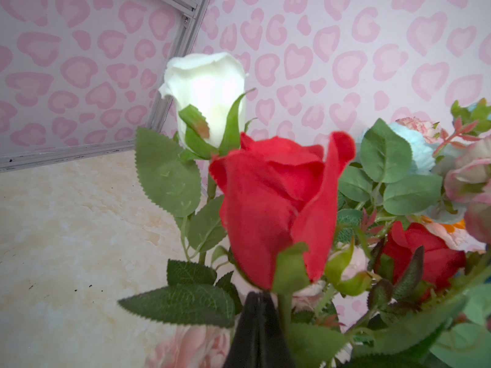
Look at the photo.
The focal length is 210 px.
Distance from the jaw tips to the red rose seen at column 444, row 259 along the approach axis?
~0.044 m
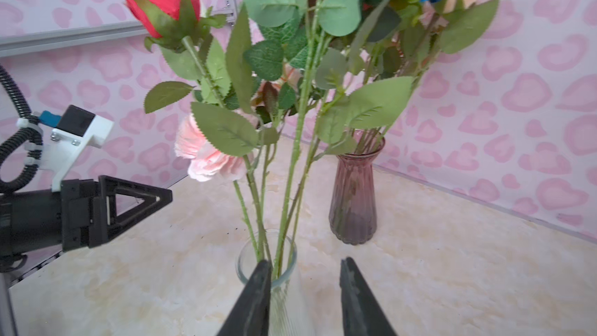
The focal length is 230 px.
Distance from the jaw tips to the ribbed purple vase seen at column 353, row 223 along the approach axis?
~0.270 m
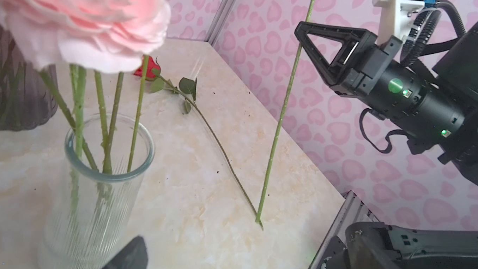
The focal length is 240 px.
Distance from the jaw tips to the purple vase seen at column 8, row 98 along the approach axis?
~0.237 m
